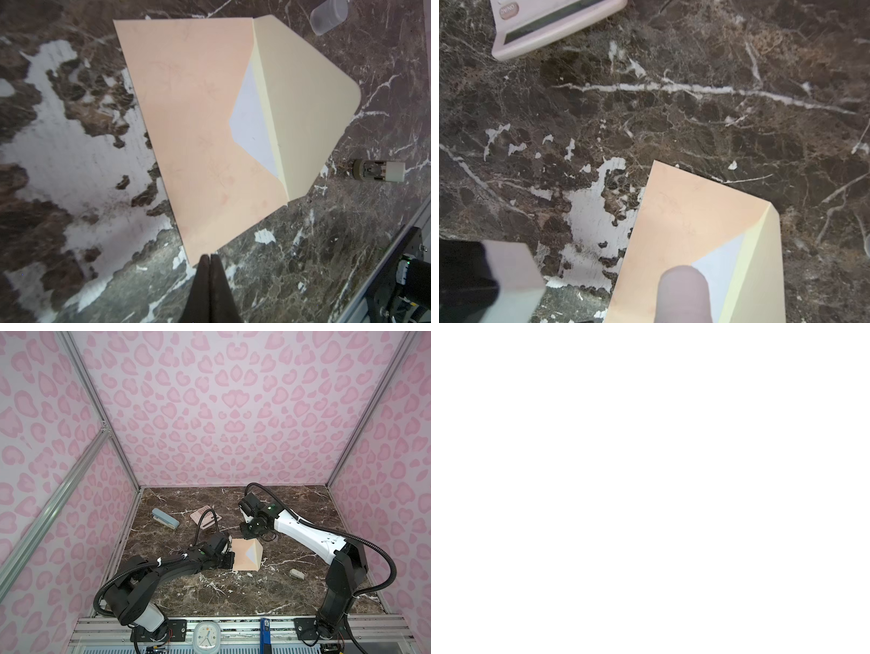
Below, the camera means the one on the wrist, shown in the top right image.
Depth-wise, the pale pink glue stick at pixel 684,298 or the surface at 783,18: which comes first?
The pale pink glue stick at pixel 684,298
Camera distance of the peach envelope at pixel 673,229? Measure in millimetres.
Roughly 229 millimetres
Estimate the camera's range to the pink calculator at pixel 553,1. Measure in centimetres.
Roughly 23.1 centimetres
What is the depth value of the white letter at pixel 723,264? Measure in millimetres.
Roughly 217 millimetres
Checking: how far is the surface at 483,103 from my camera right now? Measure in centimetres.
Roughly 27.4 centimetres
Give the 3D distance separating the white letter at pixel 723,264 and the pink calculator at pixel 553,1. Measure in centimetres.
Roughly 25.9 centimetres
